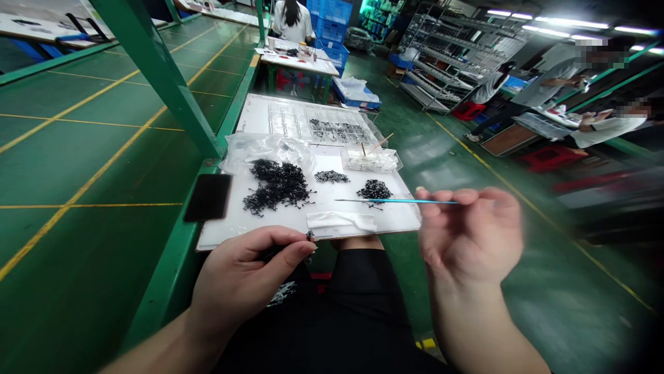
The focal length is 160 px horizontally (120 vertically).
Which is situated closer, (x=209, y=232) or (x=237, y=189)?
(x=209, y=232)

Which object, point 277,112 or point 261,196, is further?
point 277,112

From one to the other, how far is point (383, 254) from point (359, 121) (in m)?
0.82

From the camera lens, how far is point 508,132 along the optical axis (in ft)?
8.59

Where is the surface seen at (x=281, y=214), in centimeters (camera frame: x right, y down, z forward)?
(-12.0, 9.2, 40.5)

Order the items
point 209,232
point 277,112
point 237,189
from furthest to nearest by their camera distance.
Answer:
1. point 277,112
2. point 237,189
3. point 209,232

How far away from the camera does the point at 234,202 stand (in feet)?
1.30

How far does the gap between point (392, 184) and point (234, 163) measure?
51.8 centimetres

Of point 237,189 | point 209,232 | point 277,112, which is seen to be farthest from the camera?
point 277,112

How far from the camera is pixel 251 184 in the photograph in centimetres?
43.8

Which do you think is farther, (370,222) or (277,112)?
(277,112)

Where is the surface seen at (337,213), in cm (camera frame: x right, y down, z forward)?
(2.2, 9.8, 43.8)

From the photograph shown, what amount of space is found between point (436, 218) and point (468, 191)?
0.06m

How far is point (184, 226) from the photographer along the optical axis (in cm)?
34.7

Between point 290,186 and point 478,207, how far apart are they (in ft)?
1.29

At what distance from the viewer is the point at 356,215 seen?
44.6cm

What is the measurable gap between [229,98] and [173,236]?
775mm

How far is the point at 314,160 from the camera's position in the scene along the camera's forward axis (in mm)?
565

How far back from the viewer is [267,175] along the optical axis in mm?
460

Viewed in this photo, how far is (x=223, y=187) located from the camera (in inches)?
16.24

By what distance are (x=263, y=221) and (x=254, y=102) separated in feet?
2.44

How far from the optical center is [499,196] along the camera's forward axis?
0.15 m

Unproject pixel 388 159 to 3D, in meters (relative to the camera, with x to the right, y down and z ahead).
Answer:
(0.221, -0.132, 0.597)
